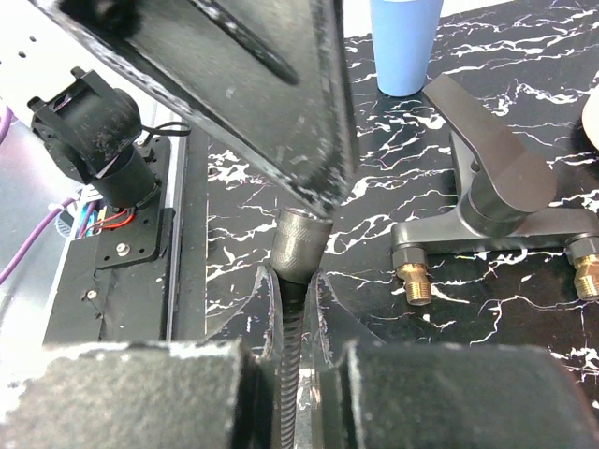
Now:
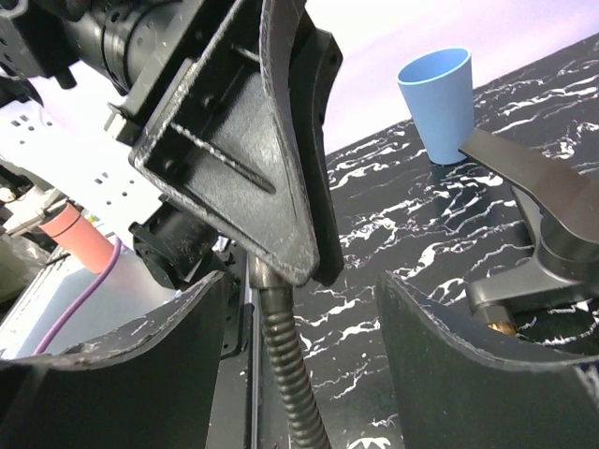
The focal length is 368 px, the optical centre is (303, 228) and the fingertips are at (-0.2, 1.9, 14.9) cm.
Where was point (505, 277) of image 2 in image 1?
[428, 222]
